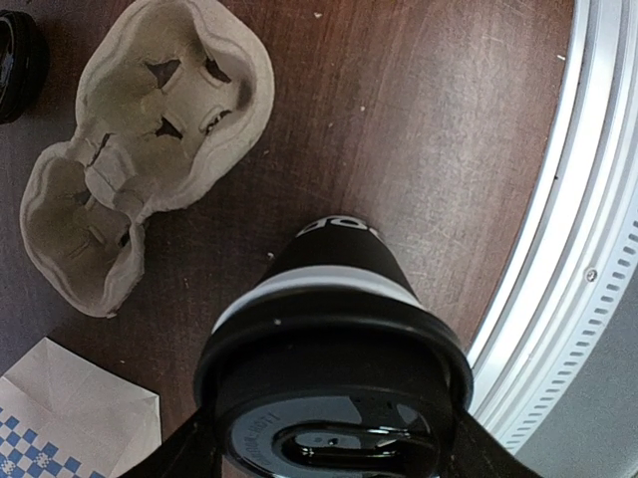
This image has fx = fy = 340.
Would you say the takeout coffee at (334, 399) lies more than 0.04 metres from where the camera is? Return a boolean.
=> true
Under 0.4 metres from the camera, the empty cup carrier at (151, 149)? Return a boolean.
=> true
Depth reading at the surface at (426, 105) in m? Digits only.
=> 0.174
